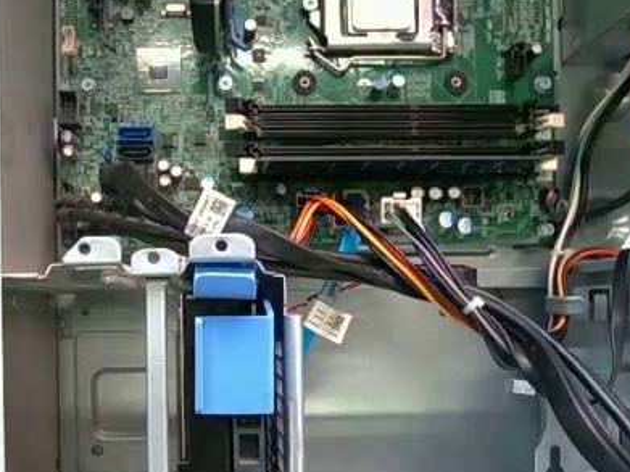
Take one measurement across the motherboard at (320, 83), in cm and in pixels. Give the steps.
Physical span ≈ 24.3 cm
Endpoints: (57, 83), (553, 83)
Apparent span = 553 - 57 = 496 px
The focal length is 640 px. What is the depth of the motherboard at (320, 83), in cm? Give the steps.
Depth = focal length · physical span / apparent span = 640 · 24.3 / 496 = 31.4 cm
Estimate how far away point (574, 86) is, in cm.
32.5
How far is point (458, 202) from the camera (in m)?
0.311
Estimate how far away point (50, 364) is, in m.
0.304
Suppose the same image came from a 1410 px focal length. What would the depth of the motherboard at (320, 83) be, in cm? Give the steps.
Depth = focal length · physical span / apparent span = 1410 · 24.3 / 496 = 69.1 cm
